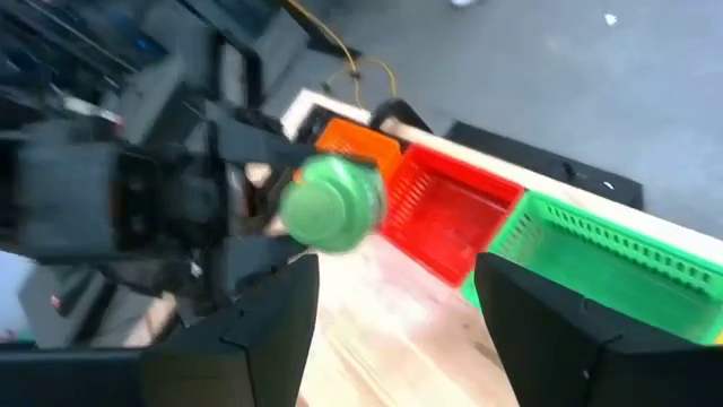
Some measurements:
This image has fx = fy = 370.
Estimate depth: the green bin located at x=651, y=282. roughly 28.8 cm
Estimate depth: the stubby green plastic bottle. roughly 12.9 cm
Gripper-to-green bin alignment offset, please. 21.4 cm to the right, 10.4 cm down
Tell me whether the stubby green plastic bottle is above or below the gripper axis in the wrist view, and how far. 1.0 cm up
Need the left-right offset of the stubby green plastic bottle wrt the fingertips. 2.3 cm to the left
